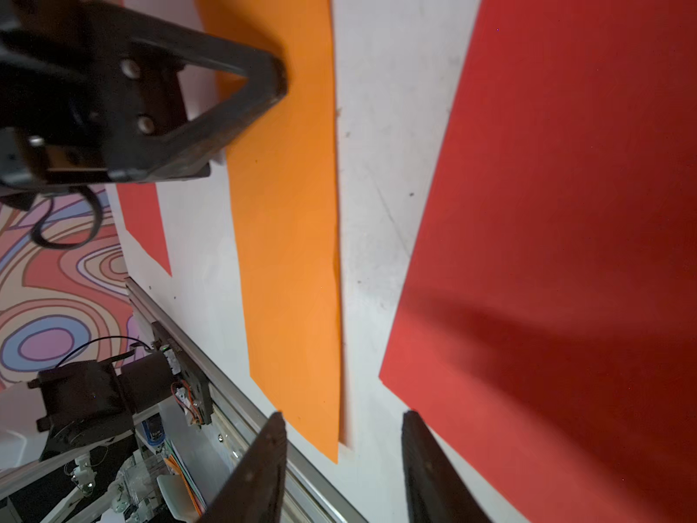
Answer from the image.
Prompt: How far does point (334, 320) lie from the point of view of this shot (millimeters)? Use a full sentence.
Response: Relative to the camera, point (334, 320) sits at a depth of 158 mm.

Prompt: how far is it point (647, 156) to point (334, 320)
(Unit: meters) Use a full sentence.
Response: The straight-line distance between point (647, 156) and point (334, 320) is 0.130 m.

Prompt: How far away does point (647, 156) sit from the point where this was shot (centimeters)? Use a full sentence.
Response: From the lens, point (647, 156) is about 6.7 cm away.

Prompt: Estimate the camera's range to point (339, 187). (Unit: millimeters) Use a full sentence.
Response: In camera coordinates, point (339, 187) has a depth of 134 mm.

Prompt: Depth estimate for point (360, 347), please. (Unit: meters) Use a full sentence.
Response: The camera is separated from point (360, 347) by 0.152 m.

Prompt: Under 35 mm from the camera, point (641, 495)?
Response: No.

